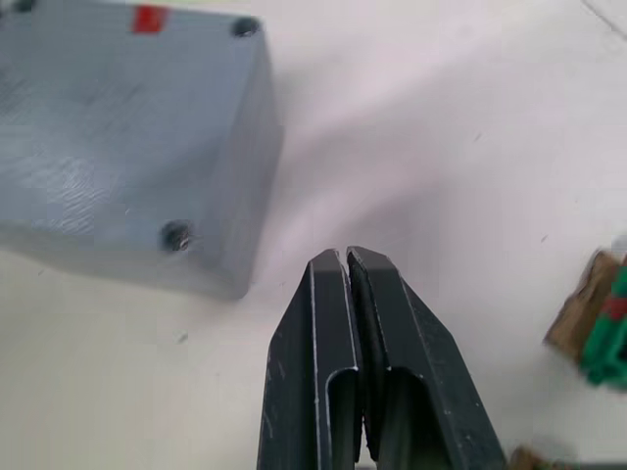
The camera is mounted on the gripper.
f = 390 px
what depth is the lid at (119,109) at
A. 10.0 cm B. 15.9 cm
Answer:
A.
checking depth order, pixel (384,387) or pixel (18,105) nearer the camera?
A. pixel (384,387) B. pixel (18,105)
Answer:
A.
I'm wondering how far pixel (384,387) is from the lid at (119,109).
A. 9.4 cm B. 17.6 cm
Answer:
A.
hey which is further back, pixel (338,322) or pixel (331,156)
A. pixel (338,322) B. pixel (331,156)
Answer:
B.
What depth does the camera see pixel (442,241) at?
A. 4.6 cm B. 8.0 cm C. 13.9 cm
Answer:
C.
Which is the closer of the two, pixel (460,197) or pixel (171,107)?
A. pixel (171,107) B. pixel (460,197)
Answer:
A.
